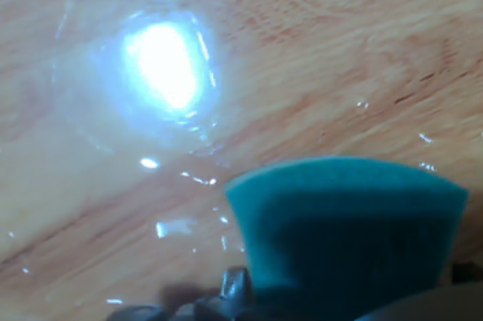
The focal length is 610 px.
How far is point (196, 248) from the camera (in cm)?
22.0
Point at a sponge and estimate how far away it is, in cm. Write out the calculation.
Pixel: (350, 220)
Edges: (249, 262), (465, 201)
Size in pixels = sqrt((465 - 249)^2 + (262 - 201)^2) = 224 px
Real size ≈ 8.2 cm
Distance from the camera = focal length * real size / size in pixels = 610 * 8.2 / 224 = 22.3 cm
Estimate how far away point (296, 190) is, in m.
0.214
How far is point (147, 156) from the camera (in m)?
0.219
